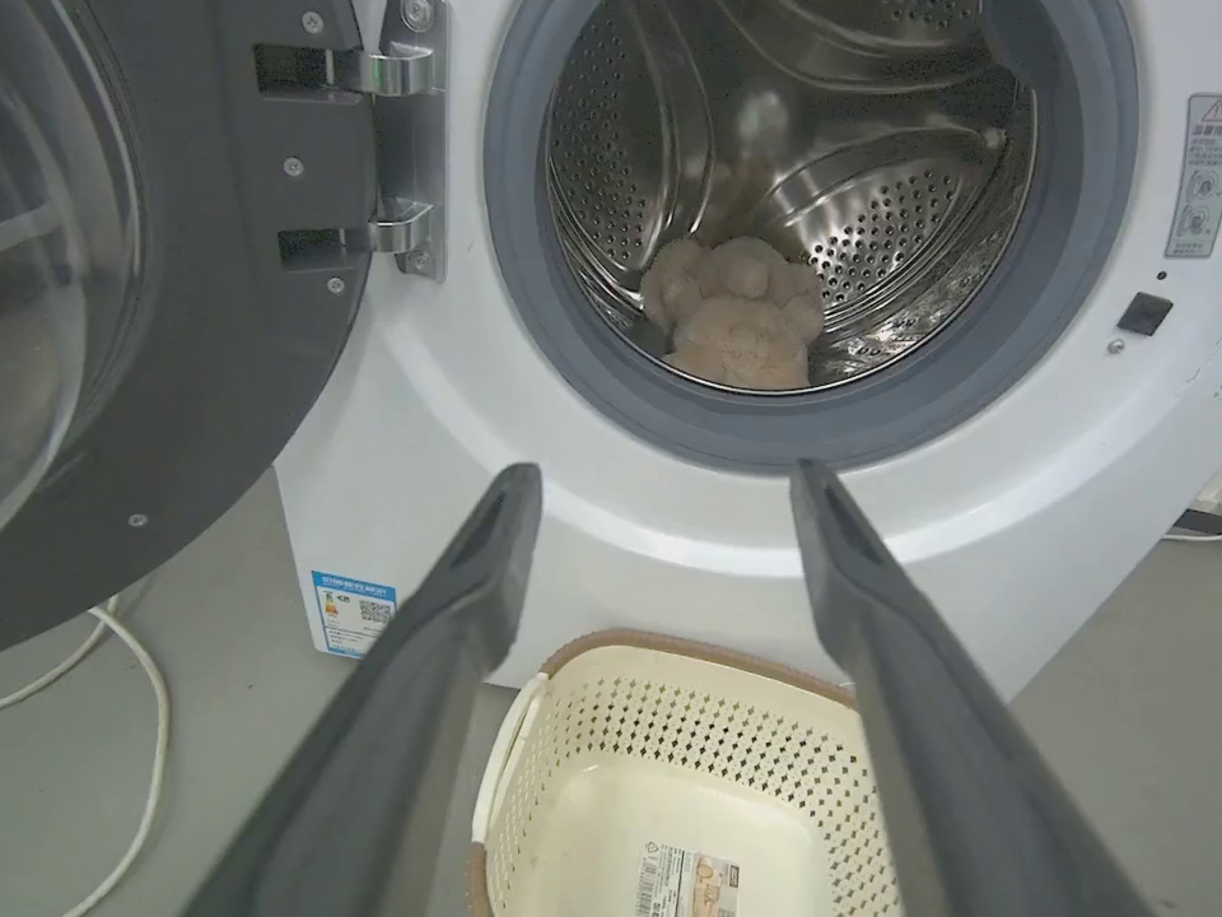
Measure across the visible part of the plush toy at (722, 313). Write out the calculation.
Actual span ≈ 19.6 cm
Endpoints: (646, 313), (822, 313)
Span in pixels = 822 − 646 = 176 px
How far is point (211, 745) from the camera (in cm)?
51.1
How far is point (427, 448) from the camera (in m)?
0.42
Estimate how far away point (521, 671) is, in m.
0.55
